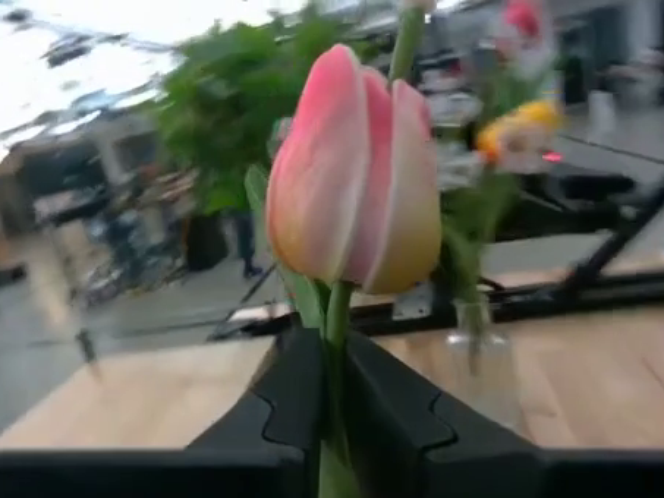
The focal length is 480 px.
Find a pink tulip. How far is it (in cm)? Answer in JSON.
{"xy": [353, 205], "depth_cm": 9.2}
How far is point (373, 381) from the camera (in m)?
0.08
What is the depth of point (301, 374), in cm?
8.2
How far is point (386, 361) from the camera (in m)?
0.09
